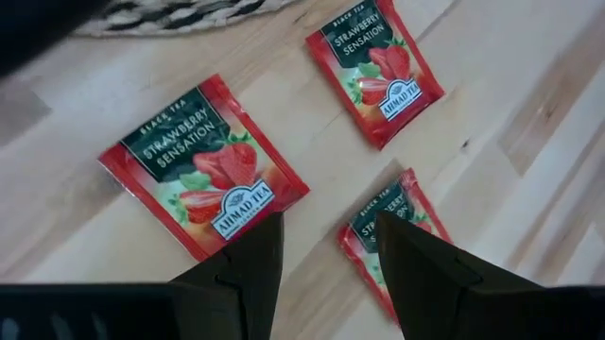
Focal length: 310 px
What's the fingertip-to-target distance if the target is the red tea sachet located at <402, 199>?
1. 9.3 cm
2. 18.4 cm
1
Would lining up on the red strawberry sachet located at <198, 163> mean heading right?
1. Yes
2. No
2
Along the direction of approach, how far does the red strawberry sachet located at <198, 163> lie ahead of the tips?
1. 4.1 cm
2. 2.6 cm
1
